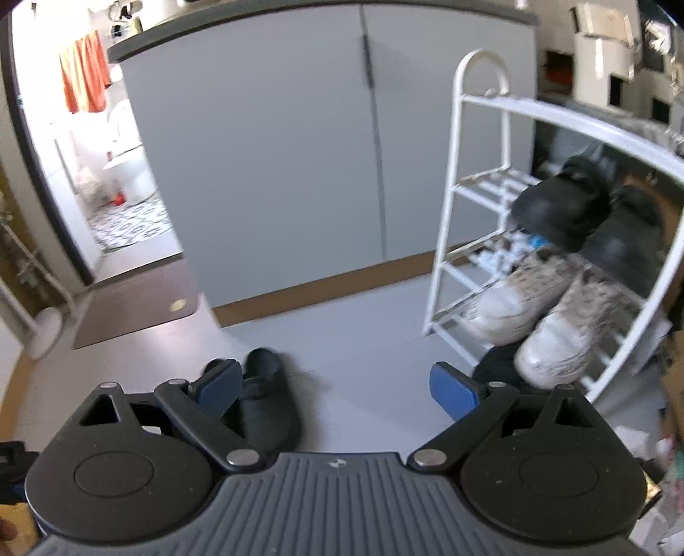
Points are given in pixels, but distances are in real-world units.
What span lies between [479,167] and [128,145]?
255.4 cm

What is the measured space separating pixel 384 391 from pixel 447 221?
0.37 m

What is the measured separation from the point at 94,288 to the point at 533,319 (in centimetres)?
155.5

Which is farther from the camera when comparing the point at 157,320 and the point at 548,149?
the point at 157,320

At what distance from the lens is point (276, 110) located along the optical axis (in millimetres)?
531

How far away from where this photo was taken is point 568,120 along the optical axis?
283 mm

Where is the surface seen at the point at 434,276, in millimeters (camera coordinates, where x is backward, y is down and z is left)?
(-649, -30, -200)

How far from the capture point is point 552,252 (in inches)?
17.08

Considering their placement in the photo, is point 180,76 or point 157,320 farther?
point 157,320

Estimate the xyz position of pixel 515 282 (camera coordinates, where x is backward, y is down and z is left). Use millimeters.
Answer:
(-445, -12, -275)

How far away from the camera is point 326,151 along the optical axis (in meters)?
0.61

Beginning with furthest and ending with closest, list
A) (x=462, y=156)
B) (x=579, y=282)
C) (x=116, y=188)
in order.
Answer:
(x=116, y=188)
(x=462, y=156)
(x=579, y=282)

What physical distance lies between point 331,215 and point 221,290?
0.33 meters

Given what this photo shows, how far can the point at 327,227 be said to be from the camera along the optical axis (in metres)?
0.73

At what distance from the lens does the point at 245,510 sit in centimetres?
4.2

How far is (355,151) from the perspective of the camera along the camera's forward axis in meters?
0.62

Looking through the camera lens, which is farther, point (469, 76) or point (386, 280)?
point (386, 280)

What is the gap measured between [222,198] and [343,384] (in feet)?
1.57

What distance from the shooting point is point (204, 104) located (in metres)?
0.48

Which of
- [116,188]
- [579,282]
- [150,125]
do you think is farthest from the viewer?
[116,188]

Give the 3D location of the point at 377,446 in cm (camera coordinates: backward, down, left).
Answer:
(-55.3, 30.0, -7.1)

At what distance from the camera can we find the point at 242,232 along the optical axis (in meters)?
0.68

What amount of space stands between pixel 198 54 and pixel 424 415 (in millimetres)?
825
